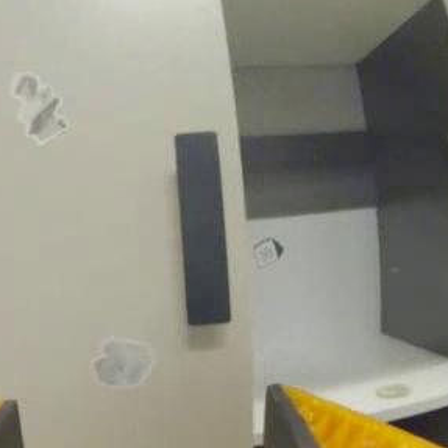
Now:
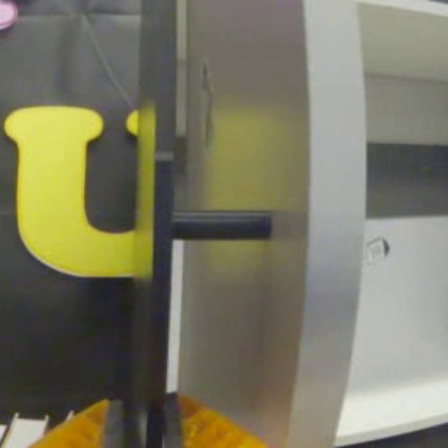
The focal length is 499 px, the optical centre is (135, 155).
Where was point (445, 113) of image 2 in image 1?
[341, 97]
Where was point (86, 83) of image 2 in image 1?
out of view
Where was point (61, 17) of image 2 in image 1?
out of view
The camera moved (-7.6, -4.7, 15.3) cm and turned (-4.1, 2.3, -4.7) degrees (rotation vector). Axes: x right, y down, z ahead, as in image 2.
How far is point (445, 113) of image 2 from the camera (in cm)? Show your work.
Match in image 1: (341, 97)
Lens distortion: too large to triangulate
Depth by eye: about 46.8 cm
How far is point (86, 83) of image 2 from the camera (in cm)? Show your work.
Match in image 1: out of view, so can't triangulate
Depth by eye: about 72.6 cm
